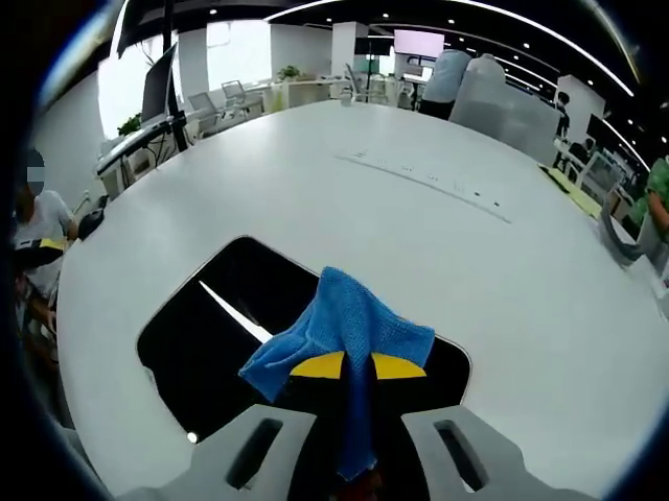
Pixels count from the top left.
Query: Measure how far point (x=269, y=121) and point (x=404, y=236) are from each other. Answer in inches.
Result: 24.0
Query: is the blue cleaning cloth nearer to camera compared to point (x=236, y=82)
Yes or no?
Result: yes
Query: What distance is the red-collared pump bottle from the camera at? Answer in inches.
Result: not in view
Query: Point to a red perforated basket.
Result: red perforated basket not visible
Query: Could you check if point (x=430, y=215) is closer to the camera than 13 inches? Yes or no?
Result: yes
